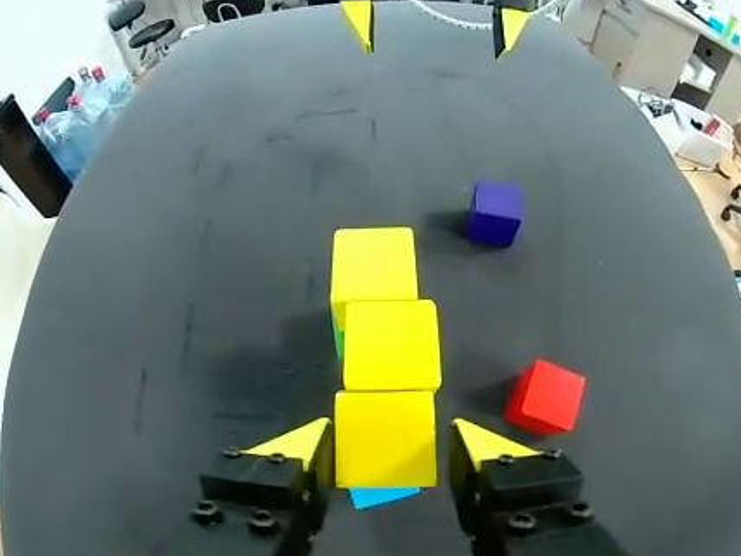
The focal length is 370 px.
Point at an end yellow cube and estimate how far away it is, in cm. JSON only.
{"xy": [376, 257], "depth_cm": 13.1}
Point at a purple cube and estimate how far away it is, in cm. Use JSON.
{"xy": [499, 201], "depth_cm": 22.4}
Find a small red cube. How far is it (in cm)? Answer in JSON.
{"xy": [544, 400], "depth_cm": 16.4}
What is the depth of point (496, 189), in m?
0.229
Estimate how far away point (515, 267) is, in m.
0.235
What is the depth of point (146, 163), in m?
0.294
